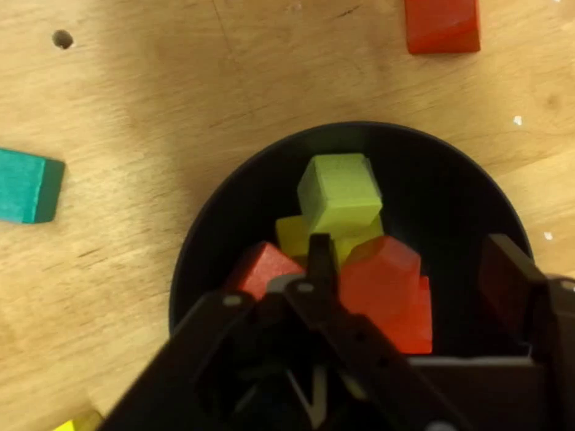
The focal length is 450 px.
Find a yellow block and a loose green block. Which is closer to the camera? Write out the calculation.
Yellow block: pixel (289, 236), depth ≈ 23.6 cm
Loose green block: pixel (7, 185), depth ≈ 21.0 cm
Compare the depths: 21.0 < 23.6
Closer to the camera: loose green block
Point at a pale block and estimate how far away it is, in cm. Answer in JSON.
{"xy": [343, 190], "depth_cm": 21.3}
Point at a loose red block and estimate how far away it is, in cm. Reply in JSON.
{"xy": [442, 26], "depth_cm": 24.5}
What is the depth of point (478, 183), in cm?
21.9
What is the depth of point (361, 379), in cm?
8.2
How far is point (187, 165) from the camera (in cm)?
24.8
